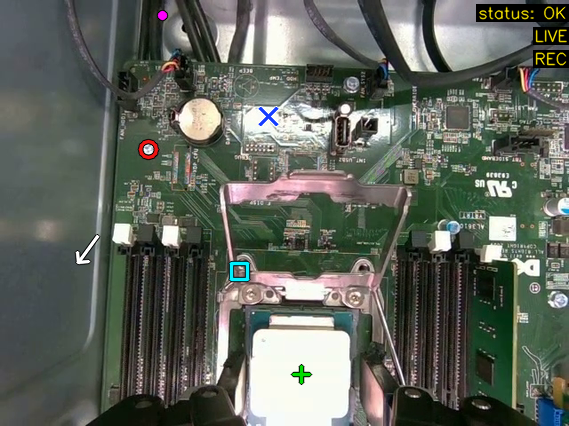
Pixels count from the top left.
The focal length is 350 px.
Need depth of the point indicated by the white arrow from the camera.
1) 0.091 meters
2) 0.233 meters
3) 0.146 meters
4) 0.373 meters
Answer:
3
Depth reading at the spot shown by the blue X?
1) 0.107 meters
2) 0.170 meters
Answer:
2
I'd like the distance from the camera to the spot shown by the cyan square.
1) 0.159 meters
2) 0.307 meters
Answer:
1
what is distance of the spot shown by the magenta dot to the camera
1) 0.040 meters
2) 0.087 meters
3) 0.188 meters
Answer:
3
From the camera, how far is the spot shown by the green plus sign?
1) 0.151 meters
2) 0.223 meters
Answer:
1
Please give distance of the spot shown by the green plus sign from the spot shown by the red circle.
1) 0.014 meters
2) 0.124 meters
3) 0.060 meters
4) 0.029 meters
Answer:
2
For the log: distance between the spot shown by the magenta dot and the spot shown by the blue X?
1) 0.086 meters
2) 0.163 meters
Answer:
1
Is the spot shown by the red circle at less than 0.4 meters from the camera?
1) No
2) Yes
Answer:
2
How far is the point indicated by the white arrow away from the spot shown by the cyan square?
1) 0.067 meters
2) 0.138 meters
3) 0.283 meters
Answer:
1
